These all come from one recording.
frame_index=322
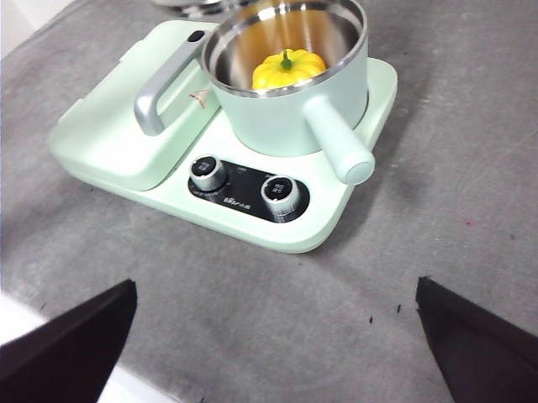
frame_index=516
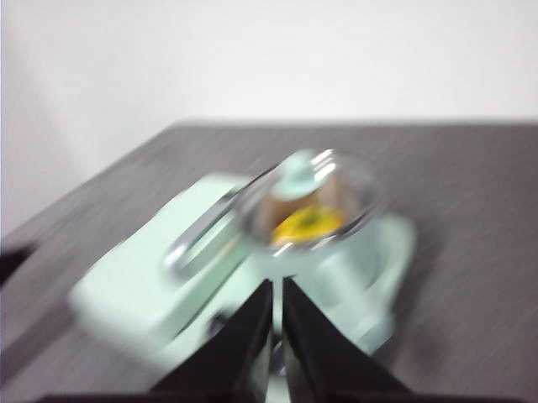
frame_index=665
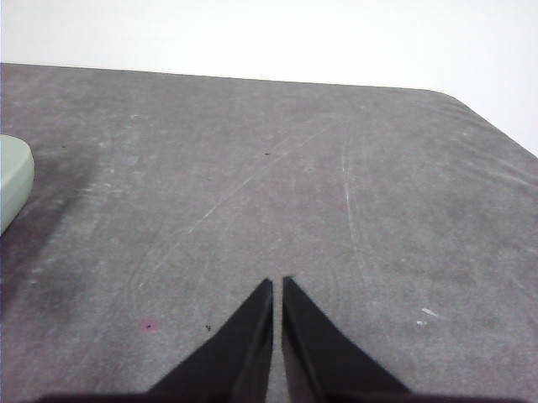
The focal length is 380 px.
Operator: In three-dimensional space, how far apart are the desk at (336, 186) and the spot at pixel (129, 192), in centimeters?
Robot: around 21 centimeters
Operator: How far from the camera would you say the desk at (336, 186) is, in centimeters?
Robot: around 41 centimeters
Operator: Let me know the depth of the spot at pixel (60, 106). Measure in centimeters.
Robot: around 51 centimeters
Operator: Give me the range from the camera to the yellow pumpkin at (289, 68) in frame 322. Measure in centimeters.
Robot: around 38 centimeters
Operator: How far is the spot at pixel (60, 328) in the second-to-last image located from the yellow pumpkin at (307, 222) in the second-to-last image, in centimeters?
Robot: around 39 centimeters
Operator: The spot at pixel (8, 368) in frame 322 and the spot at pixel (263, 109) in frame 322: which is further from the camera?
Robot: the spot at pixel (263, 109) in frame 322
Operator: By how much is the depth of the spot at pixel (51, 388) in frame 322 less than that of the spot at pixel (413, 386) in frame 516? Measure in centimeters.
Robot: 27 centimeters
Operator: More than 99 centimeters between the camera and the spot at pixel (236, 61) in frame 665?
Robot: no
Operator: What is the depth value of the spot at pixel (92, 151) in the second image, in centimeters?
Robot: around 148 centimeters
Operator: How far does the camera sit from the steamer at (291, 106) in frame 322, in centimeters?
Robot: around 33 centimeters
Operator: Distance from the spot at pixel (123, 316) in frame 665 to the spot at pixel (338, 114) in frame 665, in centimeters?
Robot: around 45 centimeters
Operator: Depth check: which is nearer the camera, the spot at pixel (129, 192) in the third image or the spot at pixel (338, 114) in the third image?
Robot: the spot at pixel (129, 192) in the third image
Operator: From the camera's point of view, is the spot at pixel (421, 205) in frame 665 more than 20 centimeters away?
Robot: yes
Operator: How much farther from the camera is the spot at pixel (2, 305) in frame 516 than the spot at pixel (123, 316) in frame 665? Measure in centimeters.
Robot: 37 centimeters
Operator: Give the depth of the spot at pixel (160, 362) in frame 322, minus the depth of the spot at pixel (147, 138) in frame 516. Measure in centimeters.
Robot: -92 centimeters
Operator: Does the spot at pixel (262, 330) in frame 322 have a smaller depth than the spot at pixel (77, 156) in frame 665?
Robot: yes
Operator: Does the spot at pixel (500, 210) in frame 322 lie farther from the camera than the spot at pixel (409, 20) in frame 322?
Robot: no
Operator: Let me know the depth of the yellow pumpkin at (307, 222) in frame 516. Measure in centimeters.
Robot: around 43 centimeters
